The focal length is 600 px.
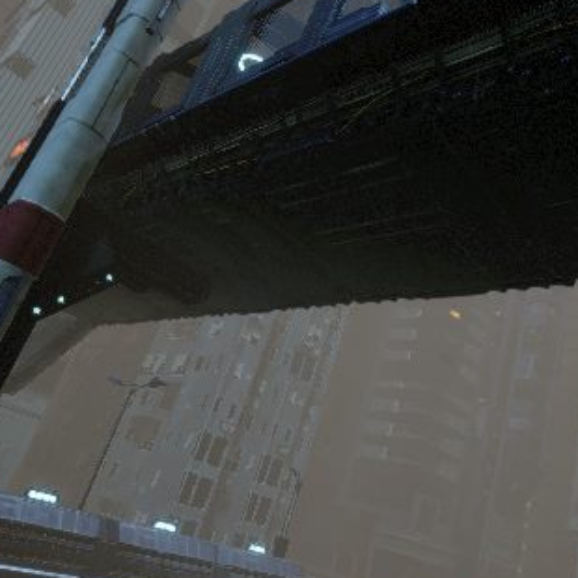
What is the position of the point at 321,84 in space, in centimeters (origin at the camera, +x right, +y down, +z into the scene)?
(50, -278, 827)

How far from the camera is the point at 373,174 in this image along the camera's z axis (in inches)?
333

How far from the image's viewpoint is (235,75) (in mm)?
10723

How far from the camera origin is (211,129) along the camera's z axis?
1027 cm

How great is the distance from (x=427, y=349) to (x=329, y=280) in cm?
5906

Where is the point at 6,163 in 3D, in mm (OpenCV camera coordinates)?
(-17791, -8088, 42690)

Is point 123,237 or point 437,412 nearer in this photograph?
point 123,237

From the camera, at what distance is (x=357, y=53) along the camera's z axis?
7.60 m

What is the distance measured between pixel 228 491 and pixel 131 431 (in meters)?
10.6

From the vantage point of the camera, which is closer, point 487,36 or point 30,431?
point 487,36

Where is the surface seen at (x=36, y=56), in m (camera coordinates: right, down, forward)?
(-16.87, -15.94, 45.21)

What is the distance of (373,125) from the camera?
750 centimetres

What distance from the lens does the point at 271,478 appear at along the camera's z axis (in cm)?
4839

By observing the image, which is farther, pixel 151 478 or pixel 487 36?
pixel 151 478

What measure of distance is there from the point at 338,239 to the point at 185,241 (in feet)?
12.2

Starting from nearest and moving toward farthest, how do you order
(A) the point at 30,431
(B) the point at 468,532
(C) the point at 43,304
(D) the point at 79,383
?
1. (C) the point at 43,304
2. (A) the point at 30,431
3. (D) the point at 79,383
4. (B) the point at 468,532

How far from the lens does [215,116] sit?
32.5ft

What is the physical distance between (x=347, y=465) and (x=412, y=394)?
438 inches

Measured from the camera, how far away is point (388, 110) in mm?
7414

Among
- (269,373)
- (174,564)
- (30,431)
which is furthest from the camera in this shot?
(269,373)

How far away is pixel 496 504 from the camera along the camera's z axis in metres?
65.9

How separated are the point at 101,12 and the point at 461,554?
61465 millimetres

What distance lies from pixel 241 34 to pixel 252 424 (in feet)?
135
